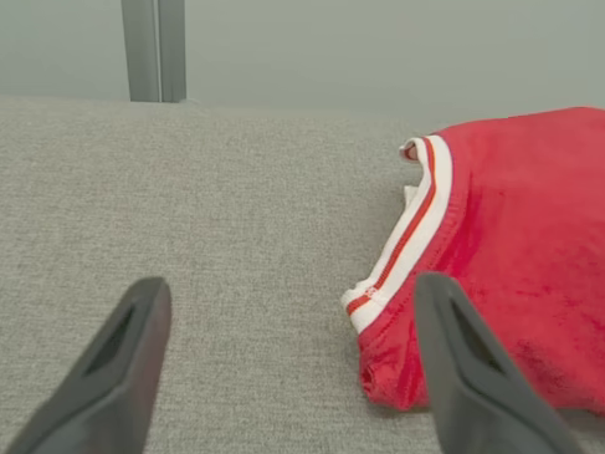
<question>Please report the distance between the lens and point [152, 249]. (Unit: inches)</question>
<answer>approx. 11.5 in</answer>
<question>Which one's further back, point [372, 404] or point [473, 133]?</question>
<answer>point [473, 133]</answer>
<question>Need depth of point [375, 87] from the camera. (Unit: inches)</question>
<answer>approx. 31.9 in</answer>
<question>How far away from the viewer does point [41, 241] sit, in inches?</question>
<answer>approx. 11.3 in</answer>
<question>Compare point [250, 188] with point [466, 413]: which one is closer to the camera?</question>
<answer>point [466, 413]</answer>
<question>What's the 3D distance point [41, 241] to point [473, 133], in inches?</question>
<answer>approx. 8.7 in</answer>
